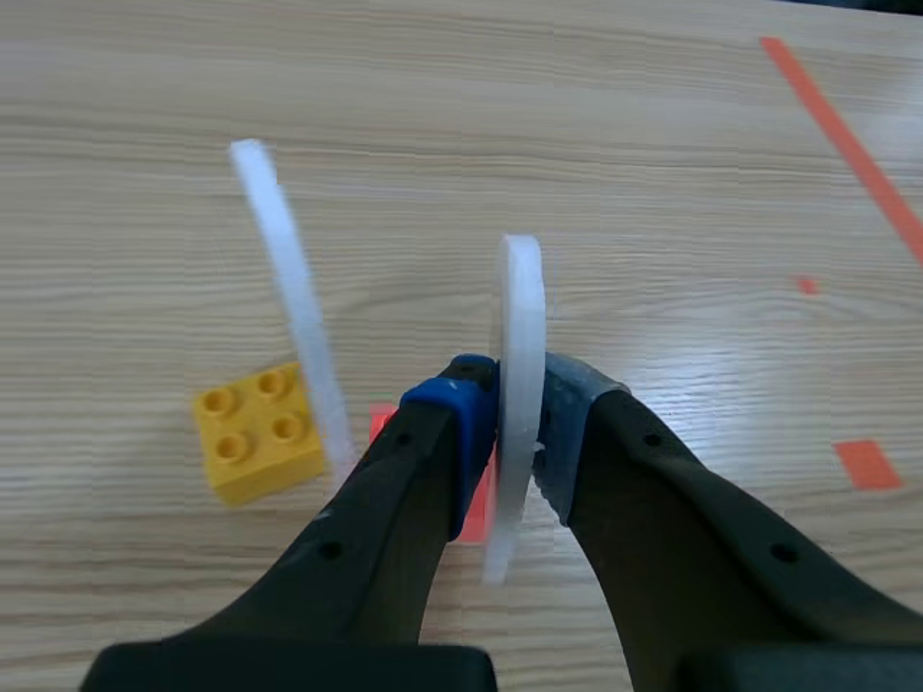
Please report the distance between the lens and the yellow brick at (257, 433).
162 mm
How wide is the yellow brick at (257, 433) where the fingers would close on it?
31 mm
